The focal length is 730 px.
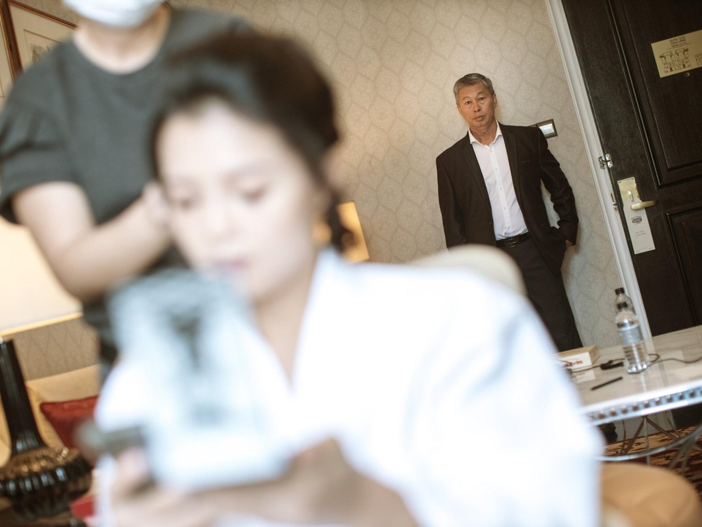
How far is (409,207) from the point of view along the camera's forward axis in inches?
122

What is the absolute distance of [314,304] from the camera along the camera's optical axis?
0.78 m

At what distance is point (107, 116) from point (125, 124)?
3cm

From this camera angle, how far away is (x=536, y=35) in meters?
3.18

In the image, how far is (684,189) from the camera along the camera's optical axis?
2.83 meters

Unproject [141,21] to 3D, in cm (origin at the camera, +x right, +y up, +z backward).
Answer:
(-25, 29, -86)

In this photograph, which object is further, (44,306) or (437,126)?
(437,126)

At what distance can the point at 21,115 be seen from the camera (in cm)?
86

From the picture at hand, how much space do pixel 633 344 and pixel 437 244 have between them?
1.43 m

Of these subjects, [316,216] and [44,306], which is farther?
[44,306]

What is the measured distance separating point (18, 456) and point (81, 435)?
316 mm

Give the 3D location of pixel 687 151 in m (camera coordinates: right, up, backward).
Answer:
(1.29, 0.43, -2.81)

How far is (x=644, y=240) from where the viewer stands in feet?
9.59

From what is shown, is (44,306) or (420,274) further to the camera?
(44,306)

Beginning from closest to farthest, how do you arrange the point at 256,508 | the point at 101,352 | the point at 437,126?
the point at 256,508 < the point at 101,352 < the point at 437,126

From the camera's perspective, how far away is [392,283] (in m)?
0.79

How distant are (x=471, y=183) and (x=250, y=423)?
8.03 feet

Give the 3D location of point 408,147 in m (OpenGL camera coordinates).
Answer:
(0.24, 0.49, -3.09)

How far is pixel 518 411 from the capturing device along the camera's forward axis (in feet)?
2.50

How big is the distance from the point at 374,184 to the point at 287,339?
2.17 meters

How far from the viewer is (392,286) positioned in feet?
2.58

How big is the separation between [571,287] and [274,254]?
9.11 feet

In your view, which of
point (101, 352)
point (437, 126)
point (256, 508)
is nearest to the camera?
point (256, 508)
